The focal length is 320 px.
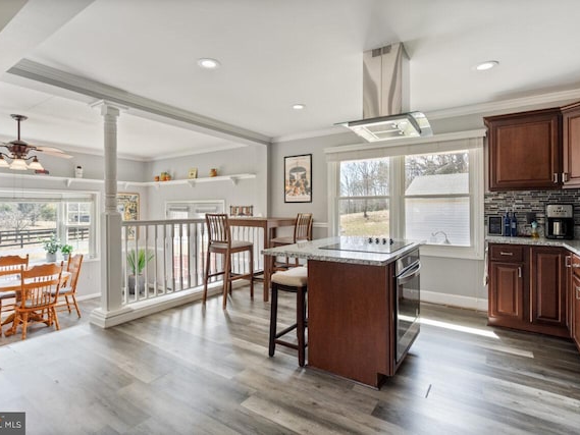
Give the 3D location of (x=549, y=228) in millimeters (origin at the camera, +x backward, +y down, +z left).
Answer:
(-3294, 112, -2597)

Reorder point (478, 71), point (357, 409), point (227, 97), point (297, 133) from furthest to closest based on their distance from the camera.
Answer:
point (297, 133), point (227, 97), point (478, 71), point (357, 409)

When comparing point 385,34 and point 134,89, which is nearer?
point 385,34

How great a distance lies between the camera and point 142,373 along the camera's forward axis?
7.47 feet

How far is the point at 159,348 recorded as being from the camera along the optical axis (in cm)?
268

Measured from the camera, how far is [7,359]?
8.07ft

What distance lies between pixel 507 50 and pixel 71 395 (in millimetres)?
3880

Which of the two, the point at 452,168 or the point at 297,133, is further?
the point at 297,133

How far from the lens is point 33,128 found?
4.74 meters

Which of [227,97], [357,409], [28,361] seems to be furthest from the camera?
[227,97]

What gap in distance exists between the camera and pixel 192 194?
668 cm

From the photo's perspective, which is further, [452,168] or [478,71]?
[452,168]

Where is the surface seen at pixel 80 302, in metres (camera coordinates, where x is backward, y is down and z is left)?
(-5.74, 1.54, 3.81)

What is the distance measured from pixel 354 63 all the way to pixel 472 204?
225 centimetres

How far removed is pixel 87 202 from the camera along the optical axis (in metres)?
6.40

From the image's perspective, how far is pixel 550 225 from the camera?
10.8 feet

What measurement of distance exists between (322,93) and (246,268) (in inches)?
127

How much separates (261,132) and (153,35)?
287 cm

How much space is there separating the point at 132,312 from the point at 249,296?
4.78 feet

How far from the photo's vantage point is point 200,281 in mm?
4901

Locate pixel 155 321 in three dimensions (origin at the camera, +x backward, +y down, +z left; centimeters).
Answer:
(-335, 110, 142)

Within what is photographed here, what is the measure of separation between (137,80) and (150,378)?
8.38 ft

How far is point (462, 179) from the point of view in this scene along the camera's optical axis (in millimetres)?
3880
